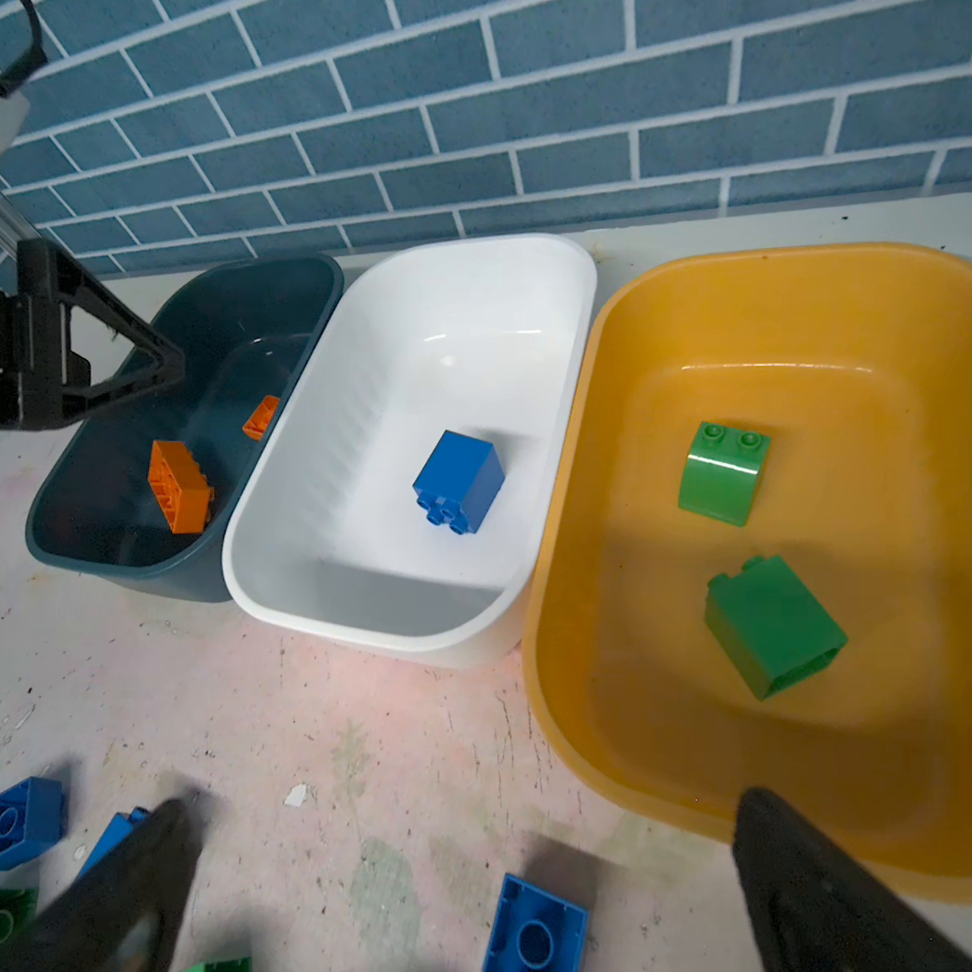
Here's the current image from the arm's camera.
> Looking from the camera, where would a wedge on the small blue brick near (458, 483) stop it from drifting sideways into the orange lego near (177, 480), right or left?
Left.
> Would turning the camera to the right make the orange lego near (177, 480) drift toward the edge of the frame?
Yes.
